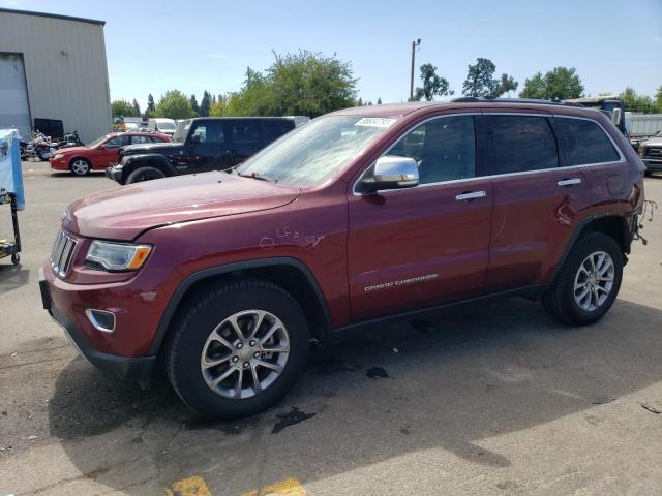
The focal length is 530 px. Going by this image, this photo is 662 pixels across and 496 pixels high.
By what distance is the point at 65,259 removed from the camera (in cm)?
308

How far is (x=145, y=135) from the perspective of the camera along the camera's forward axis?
59.1 feet

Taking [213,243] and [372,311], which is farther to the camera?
[372,311]

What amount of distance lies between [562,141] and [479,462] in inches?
109

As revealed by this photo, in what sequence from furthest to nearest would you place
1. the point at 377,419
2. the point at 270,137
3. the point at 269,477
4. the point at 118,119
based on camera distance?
the point at 118,119 > the point at 270,137 > the point at 377,419 > the point at 269,477

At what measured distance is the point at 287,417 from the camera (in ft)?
10.5

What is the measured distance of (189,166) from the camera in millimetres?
11953

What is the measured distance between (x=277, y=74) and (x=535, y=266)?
38701 mm

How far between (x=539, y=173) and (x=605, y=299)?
4.73 ft

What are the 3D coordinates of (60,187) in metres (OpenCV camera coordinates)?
(-7.57, -1.69, 14.91)

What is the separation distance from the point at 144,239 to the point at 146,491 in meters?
1.23

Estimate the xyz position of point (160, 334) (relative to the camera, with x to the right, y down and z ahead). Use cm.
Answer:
(-91, 46, 284)

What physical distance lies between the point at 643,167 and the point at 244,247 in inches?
152

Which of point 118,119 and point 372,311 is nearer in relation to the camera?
point 372,311

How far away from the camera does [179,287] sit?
2811 millimetres

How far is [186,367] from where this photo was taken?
9.52 ft

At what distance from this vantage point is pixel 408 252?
3.50m

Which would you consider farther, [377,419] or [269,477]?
[377,419]

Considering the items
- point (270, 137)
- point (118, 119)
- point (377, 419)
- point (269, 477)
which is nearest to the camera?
point (269, 477)

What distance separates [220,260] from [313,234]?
1.91 feet

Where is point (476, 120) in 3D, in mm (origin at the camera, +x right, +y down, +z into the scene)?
(1078, -947, 3949)

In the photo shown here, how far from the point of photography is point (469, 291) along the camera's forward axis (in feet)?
12.8

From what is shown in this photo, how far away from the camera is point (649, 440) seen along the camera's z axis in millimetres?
2973
